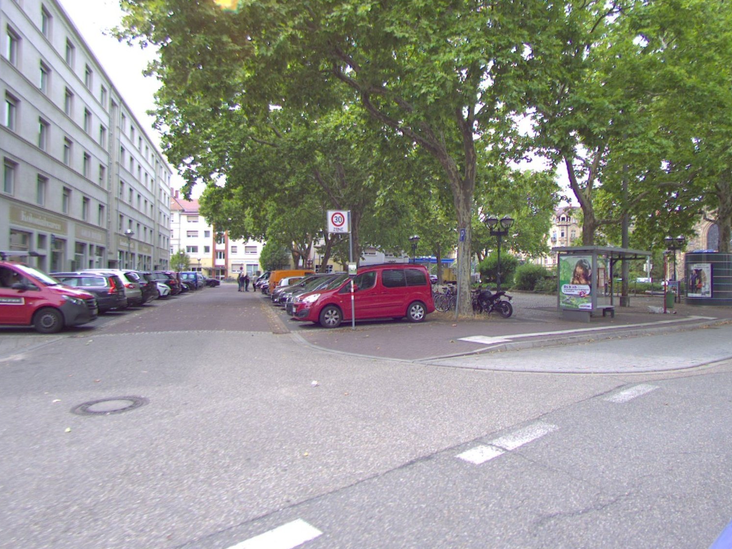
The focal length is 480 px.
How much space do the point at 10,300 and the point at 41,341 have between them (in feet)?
8.15

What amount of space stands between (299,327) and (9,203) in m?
17.9

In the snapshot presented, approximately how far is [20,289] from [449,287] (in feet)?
46.4

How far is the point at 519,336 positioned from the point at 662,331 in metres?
6.45

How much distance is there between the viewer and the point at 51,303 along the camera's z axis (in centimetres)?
1271

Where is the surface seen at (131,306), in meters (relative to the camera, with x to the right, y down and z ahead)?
(-10.47, 1.39, 21.79)

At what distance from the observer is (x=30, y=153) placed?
25.2m

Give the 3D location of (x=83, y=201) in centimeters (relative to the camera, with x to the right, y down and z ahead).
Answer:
(-2031, -502, 3497)

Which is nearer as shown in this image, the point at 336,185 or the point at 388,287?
the point at 388,287

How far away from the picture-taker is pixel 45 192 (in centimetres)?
2755

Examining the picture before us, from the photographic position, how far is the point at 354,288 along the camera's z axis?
521 inches

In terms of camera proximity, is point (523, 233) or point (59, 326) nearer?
point (59, 326)

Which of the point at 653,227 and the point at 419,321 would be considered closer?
the point at 419,321

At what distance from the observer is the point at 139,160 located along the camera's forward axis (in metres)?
51.8

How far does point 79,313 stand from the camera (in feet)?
43.0

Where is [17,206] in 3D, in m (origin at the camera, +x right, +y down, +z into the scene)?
(-17.05, -3.20, 23.85)

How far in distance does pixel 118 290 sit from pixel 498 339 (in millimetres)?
14386

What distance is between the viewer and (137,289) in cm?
2059

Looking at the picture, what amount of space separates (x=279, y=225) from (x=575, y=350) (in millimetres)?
39719

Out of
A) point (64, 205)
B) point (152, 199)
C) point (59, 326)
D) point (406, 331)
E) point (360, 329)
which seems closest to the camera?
point (406, 331)

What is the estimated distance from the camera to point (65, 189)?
101ft

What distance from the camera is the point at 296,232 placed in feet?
170

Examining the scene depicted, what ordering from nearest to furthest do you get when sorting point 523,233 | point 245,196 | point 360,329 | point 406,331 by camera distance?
point 406,331 < point 360,329 < point 245,196 < point 523,233
